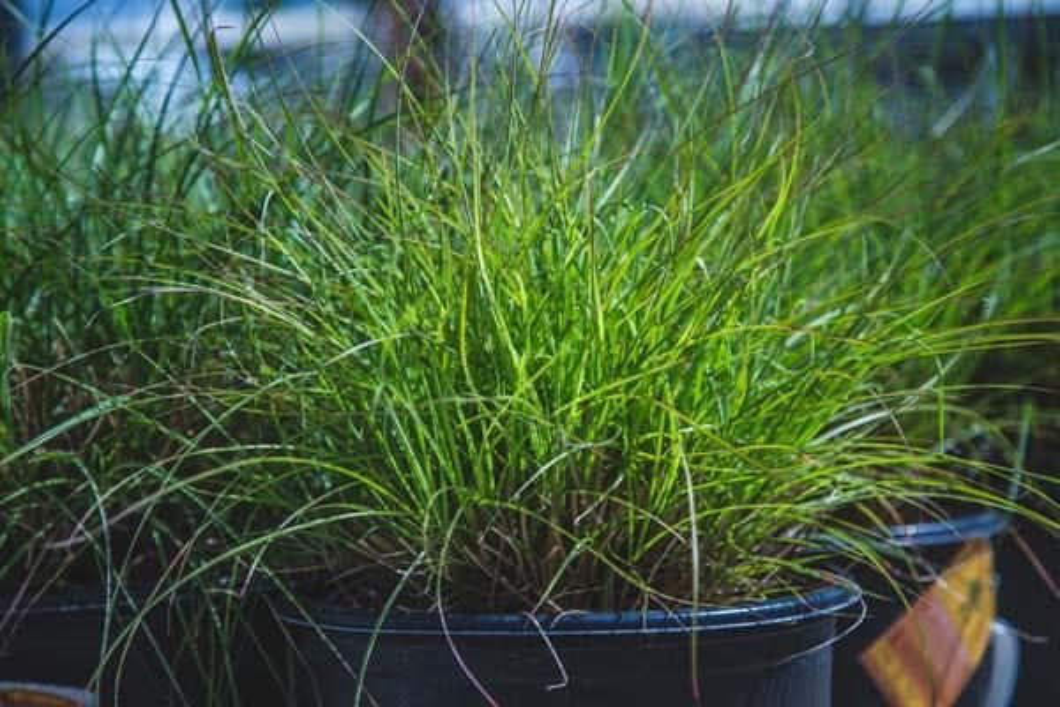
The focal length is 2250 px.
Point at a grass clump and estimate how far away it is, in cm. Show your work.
Position in the image: (578, 343)
Opposite edges: (175, 280), (995, 343)
Size in pixels = sqrt((995 - 175)^2 + (343 - 280)^2) = 822 px
Real size ≈ 37.7 cm
Depth = focal length * real size / size in pixels = 2250 * 37.7 / 822 = 103.2 cm
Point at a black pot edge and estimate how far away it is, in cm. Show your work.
Position in the image: (589, 621)
Opposite edges: (287, 621), (859, 600)
Size in pixels = sqrt((859 - 287)^2 + (621 - 600)^2) = 572 px
Real size ≈ 24.4 cm
Depth = focal length * real size / size in pixels = 2250 * 24.4 / 572 = 96.0 cm
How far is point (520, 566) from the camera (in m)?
1.002
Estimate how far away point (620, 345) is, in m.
1.015
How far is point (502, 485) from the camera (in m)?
1.013
